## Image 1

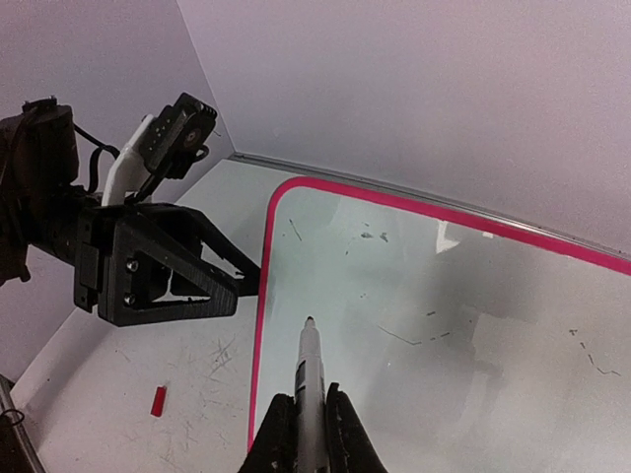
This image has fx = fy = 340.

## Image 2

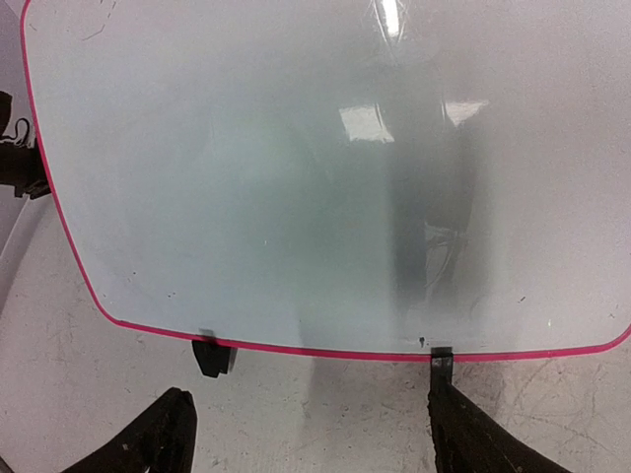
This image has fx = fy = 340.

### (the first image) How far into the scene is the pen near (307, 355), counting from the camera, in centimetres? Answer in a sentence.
The depth of the pen near (307, 355) is 12cm.

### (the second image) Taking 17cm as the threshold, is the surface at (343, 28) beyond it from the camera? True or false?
False.

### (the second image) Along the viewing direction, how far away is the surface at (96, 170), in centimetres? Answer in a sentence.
The surface at (96, 170) appears at a camera distance of 20cm.

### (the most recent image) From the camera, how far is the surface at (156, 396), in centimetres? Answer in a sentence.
The camera sees the surface at (156, 396) at a depth of 25cm.

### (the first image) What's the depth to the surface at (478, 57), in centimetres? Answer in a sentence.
The camera sees the surface at (478, 57) at a depth of 36cm.

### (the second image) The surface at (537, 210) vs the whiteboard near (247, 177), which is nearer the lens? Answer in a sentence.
Of the surface at (537, 210) and the whiteboard near (247, 177), the shallower in depth is the surface at (537, 210).

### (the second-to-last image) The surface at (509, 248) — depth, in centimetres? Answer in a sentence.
The surface at (509, 248) has a depth from the camera of 14cm.

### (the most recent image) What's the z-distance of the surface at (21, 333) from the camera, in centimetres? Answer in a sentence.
The surface at (21, 333) appears at a camera distance of 36cm.

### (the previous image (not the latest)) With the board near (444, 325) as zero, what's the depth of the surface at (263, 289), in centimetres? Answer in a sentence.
Taking the board near (444, 325) as the reference, the surface at (263, 289) is farther away by 6cm.

